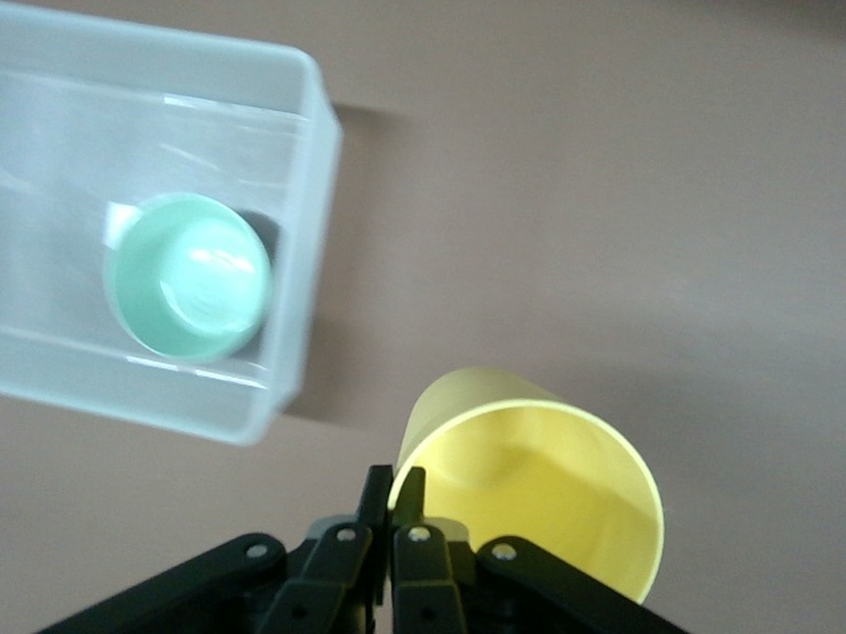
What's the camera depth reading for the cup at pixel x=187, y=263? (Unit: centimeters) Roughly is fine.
Roughly 41 centimeters from the viewpoint.
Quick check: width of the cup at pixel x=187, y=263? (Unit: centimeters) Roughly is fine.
I'd say 12 centimeters.
